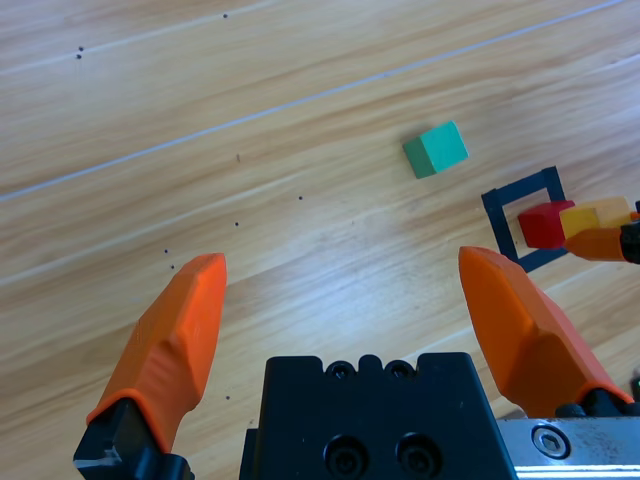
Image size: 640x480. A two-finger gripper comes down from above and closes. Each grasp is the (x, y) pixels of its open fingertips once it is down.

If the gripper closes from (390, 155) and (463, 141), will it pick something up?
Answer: Yes

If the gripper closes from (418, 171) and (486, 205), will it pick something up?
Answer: No

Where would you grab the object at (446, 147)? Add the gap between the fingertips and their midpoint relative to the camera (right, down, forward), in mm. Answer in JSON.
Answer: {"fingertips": [[410, 118], [446, 187]], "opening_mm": 80, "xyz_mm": [113, -92, 404]}

